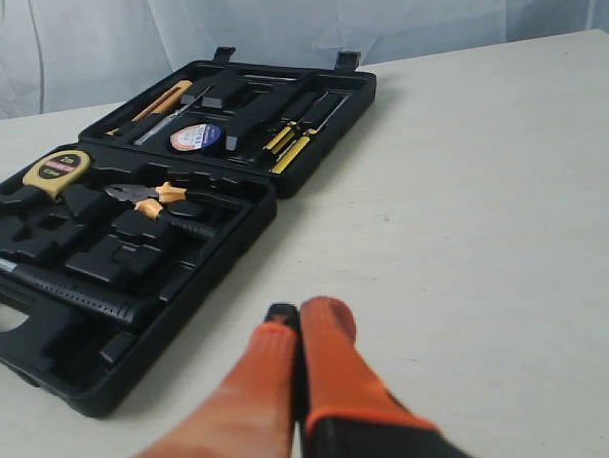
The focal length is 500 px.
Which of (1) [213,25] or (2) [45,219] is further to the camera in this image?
(1) [213,25]

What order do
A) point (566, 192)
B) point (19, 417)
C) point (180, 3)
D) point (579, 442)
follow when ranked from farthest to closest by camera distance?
1. point (180, 3)
2. point (566, 192)
3. point (19, 417)
4. point (579, 442)

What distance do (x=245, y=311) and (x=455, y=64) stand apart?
17.04 inches

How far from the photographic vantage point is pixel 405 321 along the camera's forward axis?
12.86 inches

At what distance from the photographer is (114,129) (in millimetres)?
587

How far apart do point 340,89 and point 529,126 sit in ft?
0.70

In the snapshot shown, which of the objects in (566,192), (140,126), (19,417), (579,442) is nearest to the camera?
(579,442)

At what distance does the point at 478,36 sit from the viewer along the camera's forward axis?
28.09 inches

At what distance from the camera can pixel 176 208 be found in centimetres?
43.0

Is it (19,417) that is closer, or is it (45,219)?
(19,417)

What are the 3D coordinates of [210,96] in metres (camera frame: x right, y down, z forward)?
(-0.113, -0.161, 0.604)

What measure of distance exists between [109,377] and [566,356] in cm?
25.9

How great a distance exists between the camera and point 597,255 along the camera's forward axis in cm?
34.4

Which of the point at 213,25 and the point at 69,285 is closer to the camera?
the point at 69,285

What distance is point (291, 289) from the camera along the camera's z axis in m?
0.36

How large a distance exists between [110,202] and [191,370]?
0.20 meters

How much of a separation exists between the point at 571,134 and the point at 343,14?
36.7 centimetres

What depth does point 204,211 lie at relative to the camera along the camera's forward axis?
0.43m

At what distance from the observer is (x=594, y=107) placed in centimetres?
48.9

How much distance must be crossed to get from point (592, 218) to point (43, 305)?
391 millimetres

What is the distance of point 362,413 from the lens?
7.4 centimetres

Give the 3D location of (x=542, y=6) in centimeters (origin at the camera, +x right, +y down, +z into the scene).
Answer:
(32.8, -30.5, 68.9)

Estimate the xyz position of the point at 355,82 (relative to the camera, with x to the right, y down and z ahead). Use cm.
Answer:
(5.9, -16.9, 57.8)
